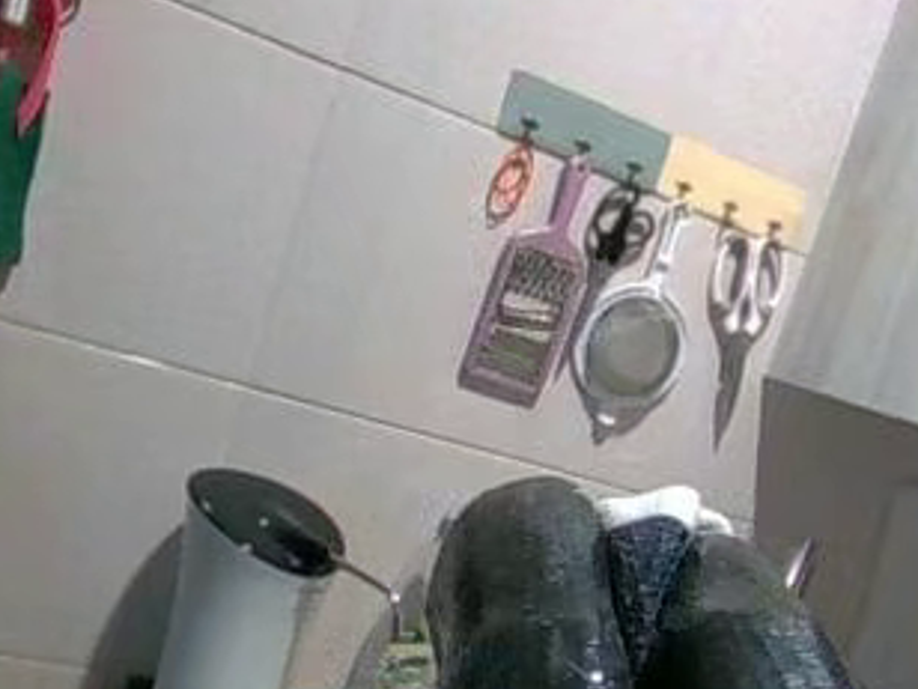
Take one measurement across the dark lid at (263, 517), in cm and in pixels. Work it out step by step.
Real size ≈ 13.4 cm
Edges: (192, 474), (338, 562)
Apparent size = √((338 − 192)² + (562 − 474)²) = 170 px
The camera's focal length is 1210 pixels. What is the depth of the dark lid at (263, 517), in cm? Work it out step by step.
Depth = focal length × real size ÷ apparent size = 1210 × 13.4 ÷ 170 = 95.4 cm
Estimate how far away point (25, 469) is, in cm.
92.9
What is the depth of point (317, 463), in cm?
101.7
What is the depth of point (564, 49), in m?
0.998
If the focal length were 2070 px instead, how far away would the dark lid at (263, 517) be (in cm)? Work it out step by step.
Depth = focal length × real size ÷ apparent size = 2070 × 13.4 ÷ 170 = 163.2 cm
